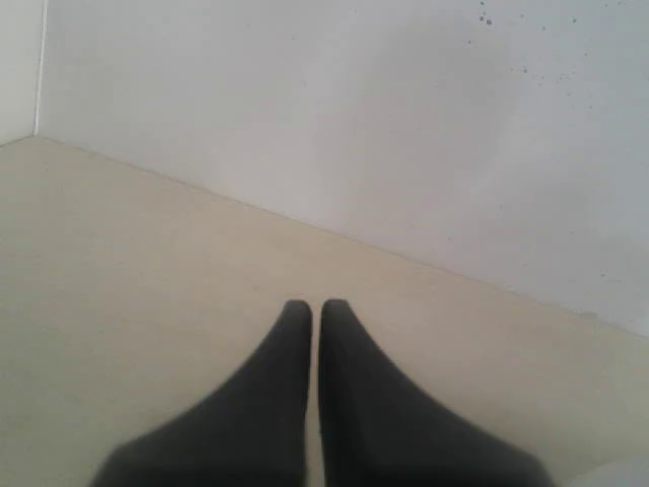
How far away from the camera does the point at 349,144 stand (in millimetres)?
654

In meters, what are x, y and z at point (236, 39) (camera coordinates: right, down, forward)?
(-0.106, -0.224, 0.618)

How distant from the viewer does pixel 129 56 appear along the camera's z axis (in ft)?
2.116

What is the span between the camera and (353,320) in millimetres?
102

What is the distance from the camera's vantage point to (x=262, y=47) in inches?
24.30

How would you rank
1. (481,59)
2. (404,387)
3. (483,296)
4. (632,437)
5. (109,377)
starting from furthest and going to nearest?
(483,296) > (481,59) > (632,437) > (109,377) > (404,387)

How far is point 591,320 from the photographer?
0.711 m

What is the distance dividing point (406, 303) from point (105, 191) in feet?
1.295

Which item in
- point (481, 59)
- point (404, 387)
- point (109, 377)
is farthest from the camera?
point (481, 59)

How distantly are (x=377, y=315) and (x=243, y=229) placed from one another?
0.679ft

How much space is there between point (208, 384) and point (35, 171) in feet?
1.283

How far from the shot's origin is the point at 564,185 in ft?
2.105

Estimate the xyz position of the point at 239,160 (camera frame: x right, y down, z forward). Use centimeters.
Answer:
(-11.3, -8.2, 68.3)

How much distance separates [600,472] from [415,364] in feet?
0.581

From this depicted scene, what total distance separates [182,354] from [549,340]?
0.446m

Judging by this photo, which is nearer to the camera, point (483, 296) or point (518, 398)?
point (518, 398)

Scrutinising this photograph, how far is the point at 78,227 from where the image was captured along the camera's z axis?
0.533 meters

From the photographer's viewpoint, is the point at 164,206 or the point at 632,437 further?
the point at 164,206

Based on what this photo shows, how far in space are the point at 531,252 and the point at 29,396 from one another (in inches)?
23.57

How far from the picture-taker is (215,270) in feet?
1.761

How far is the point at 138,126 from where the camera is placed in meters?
0.683

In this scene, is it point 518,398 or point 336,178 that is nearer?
point 518,398

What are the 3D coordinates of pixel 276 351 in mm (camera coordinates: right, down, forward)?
(-8, 23, 88)
